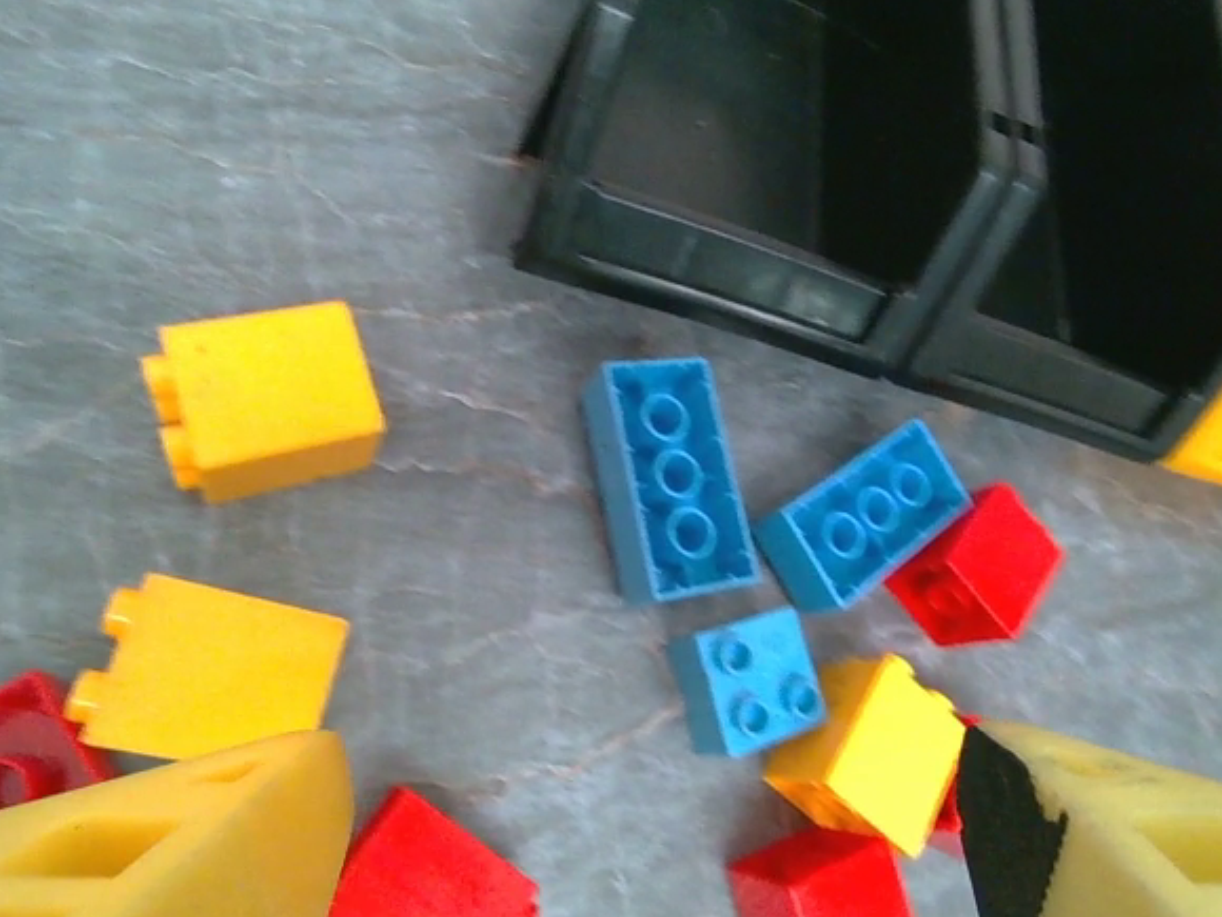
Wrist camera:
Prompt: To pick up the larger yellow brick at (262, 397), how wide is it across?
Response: 0.045 metres

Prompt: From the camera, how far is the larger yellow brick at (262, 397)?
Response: 0.175 metres

